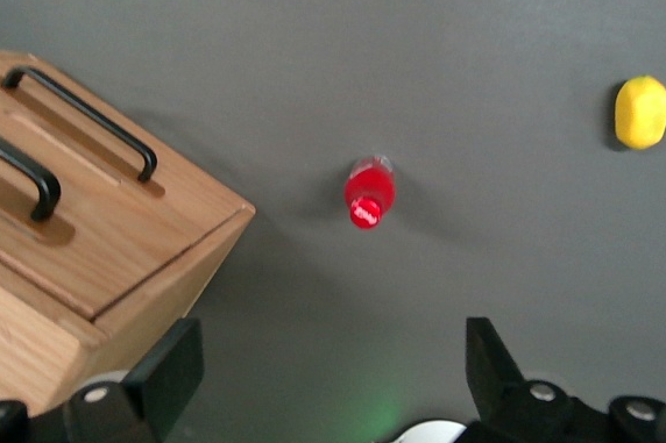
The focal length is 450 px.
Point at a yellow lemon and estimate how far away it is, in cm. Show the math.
Pixel: (643, 101)
Edge pixels: (642, 76), (642, 149)
Span in pixels = 149 - 76 = 73 px
Physical span ≈ 8.2 cm
Depth = focal length · physical span / span in pixels = 450 · 8.2 / 73 = 50.5 cm
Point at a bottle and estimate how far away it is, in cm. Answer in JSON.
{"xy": [370, 184], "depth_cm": 42.8}
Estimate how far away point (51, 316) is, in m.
0.250
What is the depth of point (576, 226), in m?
0.563
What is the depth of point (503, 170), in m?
0.554
